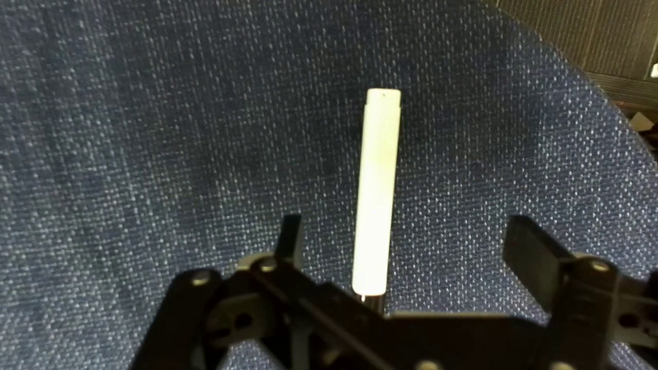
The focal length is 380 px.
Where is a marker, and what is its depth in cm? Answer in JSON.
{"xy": [378, 143], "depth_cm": 17.6}
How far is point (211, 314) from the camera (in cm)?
9.7
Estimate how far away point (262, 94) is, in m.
0.176
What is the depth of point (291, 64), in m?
0.173
